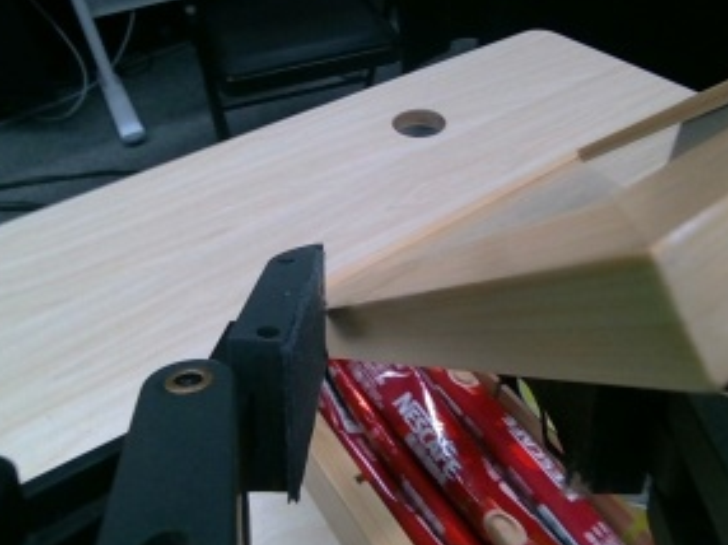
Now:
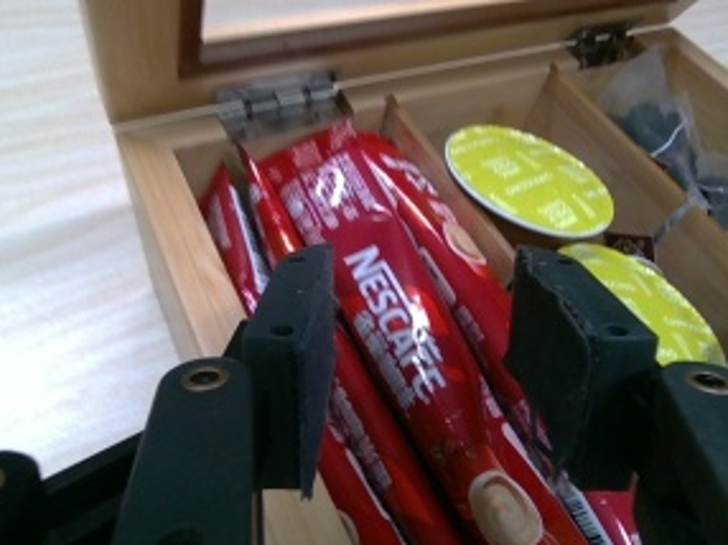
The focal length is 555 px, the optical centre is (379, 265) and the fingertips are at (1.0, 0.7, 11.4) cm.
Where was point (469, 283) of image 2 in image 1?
[468, 401]
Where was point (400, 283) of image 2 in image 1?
[426, 412]
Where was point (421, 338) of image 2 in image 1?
[443, 443]
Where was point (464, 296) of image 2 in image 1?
[466, 410]
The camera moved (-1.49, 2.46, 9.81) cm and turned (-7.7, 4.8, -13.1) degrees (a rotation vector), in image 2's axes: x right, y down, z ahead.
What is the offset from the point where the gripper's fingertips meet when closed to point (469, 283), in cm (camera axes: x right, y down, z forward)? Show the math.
Same point in image 1: (468, 401)
Lens distortion: small
Without the rotation = (468, 401) rotated by (7.7, -4.8, 13.1) degrees = (396, 335)
Shift in x = 396 - 469 = -73 px
Pixels from centre = 396 - 379 = 17 px
Depth = (focal length * move right - pixels from centre * move ahead) / shift = (555 * (-1.49) - 17 * 9.81) / (-73) = (-826.95 - 166.77) / (-73) = -993.72 / (-73) = 13.6 cm
Right of the camera = (x - centre x) * depth / focal length = (469 - 379) * 13.6 / 555 = 2.2 cm
Down from the camera = (y - centre y) * depth / focal length = (283 - 265) * 13.6 / 555 = 0.4 cm
Offset = (right, down, depth) - fingertips = (2.2, 0.4, 13.6) - (1.0, 0.7, 11.4) = (1.2, -0.3, 2.2) cm
If I closed now, would that point be between the fingertips? no
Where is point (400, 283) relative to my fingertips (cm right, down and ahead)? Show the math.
Same point in image 1: (426, 412)
Lens distortion: small
Without the rotation = (426, 412) rotated by (7.7, -4.8, 13.1) degrees = (354, 336)
Shift in y = 336 - 283 = 53 px
Pixels from centre = 336 - 265 = 71 px
Depth = (focal length * move down - pixels from centre * move ahead) / shift = (555 * 2.46 - 71 * 9.81) / 53 = (1365.3 - 696.51) / 53 = 668.79 / 53 = 12.6 cm
Right of the camera = (x - centre x) * depth / focal length = (400 - 379) * 12.6 / 555 = 0.5 cm
Down from the camera = (y - centre y) * depth / focal length = (283 - 265) * 12.6 / 555 = 0.4 cm
Offset = (right, down, depth) - fingertips = (0.5, 0.4, 12.6) - (1.0, 0.7, 11.4) = (-0.5, -0.3, 1.2) cm
If I closed now, would that point be between the fingertips? maybe
